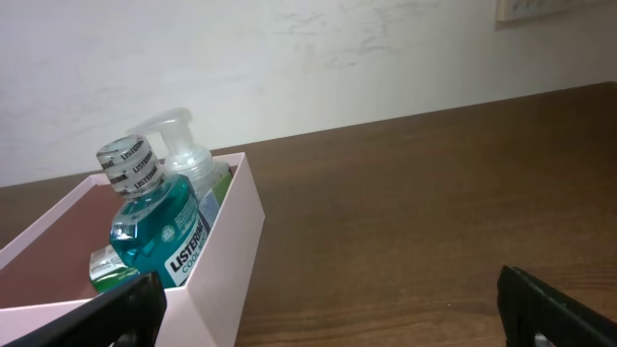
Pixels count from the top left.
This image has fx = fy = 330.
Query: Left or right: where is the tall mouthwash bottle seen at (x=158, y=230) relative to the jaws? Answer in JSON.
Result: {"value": "left"}
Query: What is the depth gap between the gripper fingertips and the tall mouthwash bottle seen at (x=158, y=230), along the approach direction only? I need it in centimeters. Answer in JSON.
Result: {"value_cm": 11.1}
